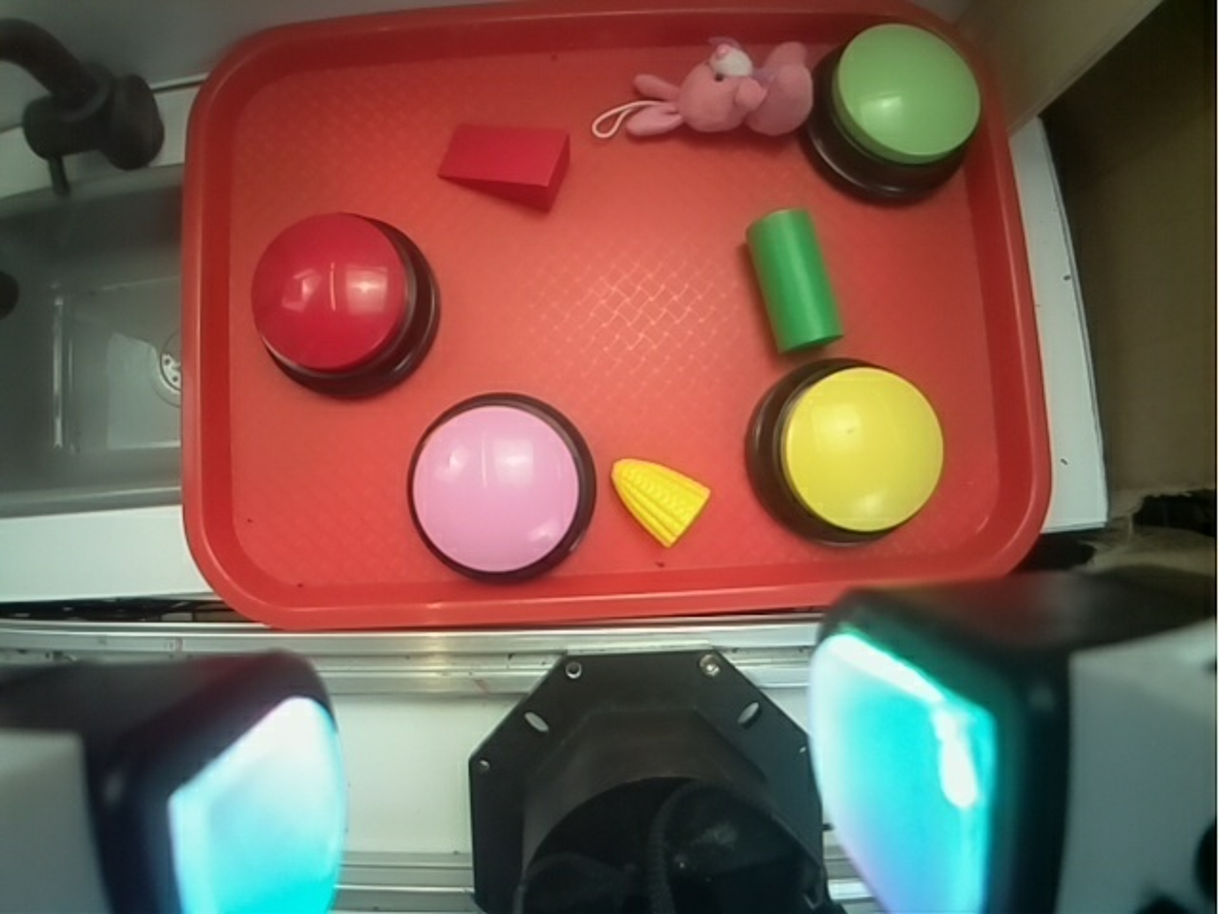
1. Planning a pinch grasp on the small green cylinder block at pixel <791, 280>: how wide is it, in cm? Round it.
3 cm.
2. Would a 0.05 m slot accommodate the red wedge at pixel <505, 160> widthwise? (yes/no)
Yes.
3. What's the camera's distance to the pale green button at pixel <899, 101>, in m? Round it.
0.28 m.
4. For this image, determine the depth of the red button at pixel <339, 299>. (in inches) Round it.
11 in.
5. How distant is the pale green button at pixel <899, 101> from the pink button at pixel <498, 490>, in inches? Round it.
10 in.
